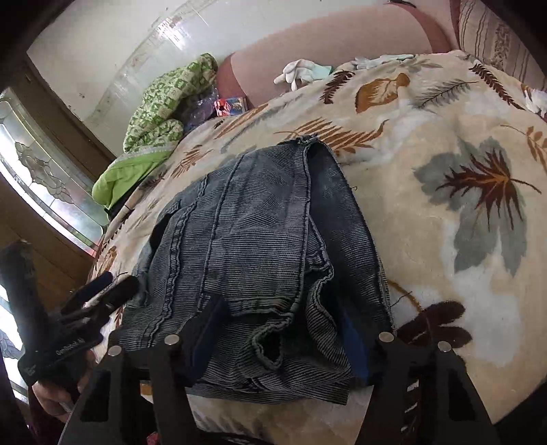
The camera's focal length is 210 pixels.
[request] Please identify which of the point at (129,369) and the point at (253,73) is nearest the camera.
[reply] point at (129,369)
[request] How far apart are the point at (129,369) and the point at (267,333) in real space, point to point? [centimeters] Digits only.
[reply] 6.4
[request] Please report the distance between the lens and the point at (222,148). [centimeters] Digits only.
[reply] 41.5
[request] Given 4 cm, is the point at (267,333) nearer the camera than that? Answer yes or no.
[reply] no
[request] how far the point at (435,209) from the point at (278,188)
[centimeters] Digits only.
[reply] 11.6
